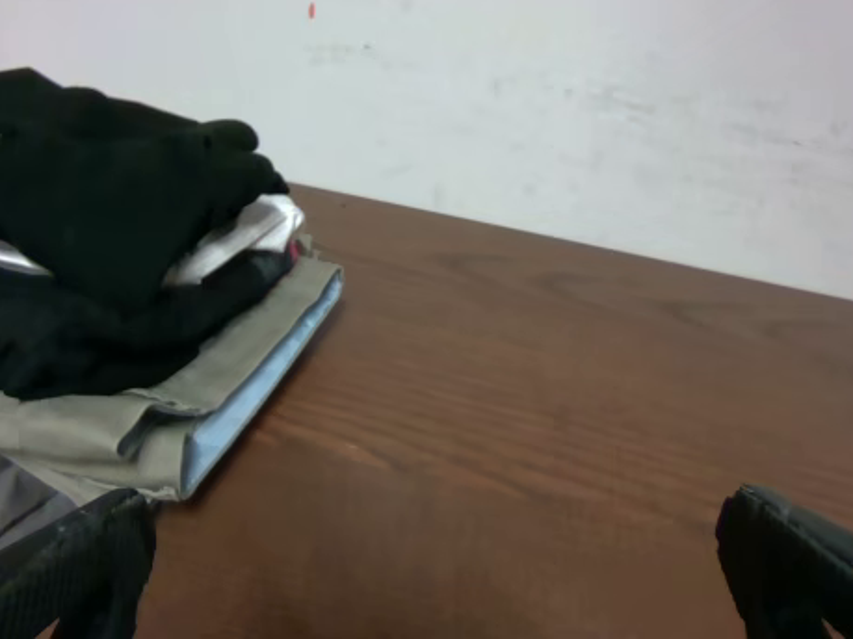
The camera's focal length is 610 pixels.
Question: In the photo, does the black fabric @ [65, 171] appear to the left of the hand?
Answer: yes

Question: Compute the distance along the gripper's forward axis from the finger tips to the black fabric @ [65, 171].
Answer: 0.218 m

